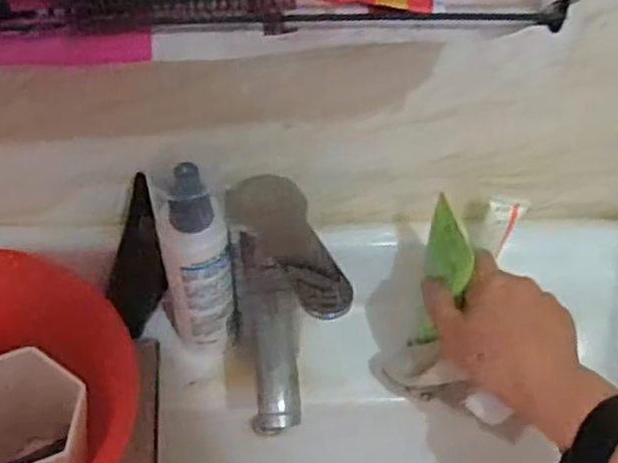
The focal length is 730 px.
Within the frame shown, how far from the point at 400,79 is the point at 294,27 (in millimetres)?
177

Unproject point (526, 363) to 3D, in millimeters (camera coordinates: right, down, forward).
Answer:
(125, 77, 419)

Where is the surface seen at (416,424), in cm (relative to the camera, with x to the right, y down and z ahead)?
(8.9, 16.1, 59.5)

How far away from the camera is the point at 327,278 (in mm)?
420

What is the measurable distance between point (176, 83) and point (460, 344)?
0.247 meters

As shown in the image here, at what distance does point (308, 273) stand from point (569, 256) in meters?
0.265

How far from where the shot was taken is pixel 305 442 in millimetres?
612

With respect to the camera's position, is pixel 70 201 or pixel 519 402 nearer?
pixel 519 402

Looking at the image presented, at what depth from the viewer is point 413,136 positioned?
1.679 feet

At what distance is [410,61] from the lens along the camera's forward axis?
18.63 inches

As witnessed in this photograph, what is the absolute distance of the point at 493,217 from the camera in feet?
1.754

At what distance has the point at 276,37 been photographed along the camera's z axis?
1.034ft

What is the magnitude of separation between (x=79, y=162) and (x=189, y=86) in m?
0.104

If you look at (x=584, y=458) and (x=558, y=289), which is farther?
(x=558, y=289)

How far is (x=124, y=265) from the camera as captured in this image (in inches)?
21.27

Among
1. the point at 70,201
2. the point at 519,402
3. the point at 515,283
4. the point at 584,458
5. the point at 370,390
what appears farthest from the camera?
the point at 370,390

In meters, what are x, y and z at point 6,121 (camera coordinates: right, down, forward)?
(-0.200, -0.071, 0.482)

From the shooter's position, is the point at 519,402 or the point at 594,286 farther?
the point at 594,286

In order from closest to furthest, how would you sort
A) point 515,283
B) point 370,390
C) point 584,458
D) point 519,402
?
point 584,458
point 519,402
point 515,283
point 370,390

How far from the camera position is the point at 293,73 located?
480mm

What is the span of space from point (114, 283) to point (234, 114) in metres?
0.164

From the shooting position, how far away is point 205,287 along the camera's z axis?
0.489 meters

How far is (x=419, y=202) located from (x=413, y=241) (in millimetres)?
30
